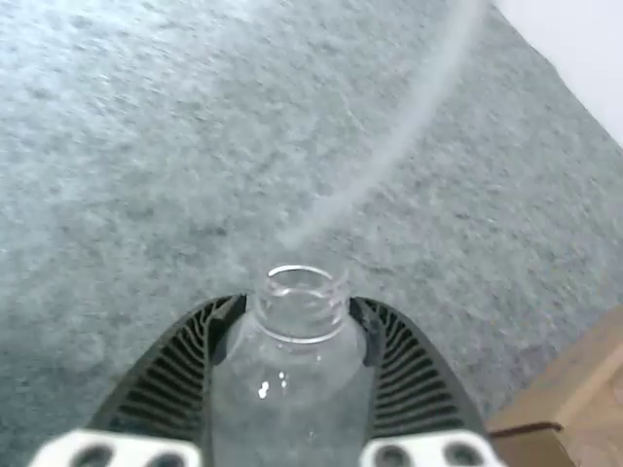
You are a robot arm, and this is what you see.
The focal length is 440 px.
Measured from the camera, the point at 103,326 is 17.2cm away.
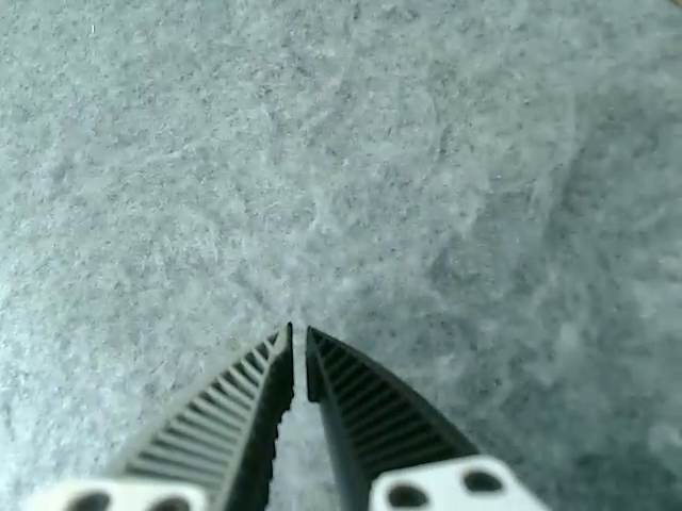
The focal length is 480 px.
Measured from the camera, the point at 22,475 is 18.0cm away.
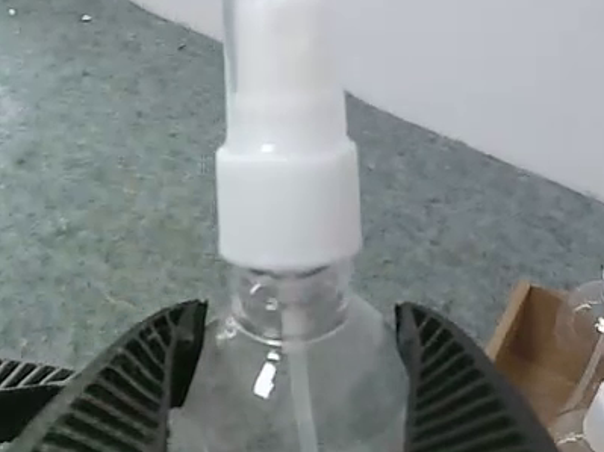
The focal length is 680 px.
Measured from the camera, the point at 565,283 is 39.2cm away.
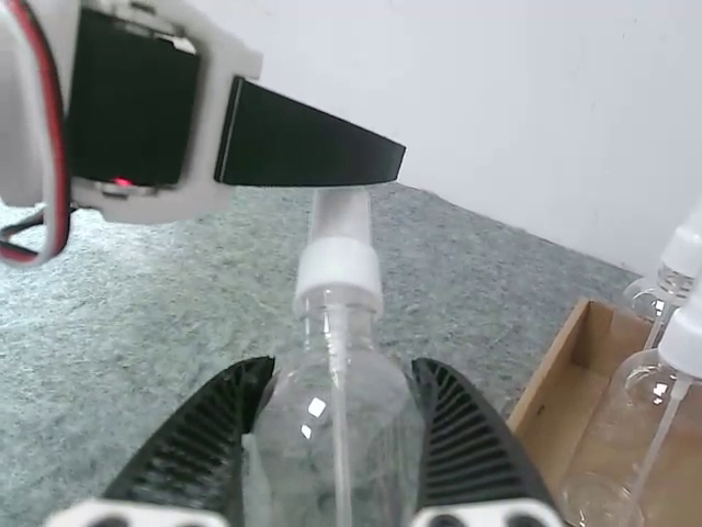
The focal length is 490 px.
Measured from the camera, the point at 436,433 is 9.9cm away.
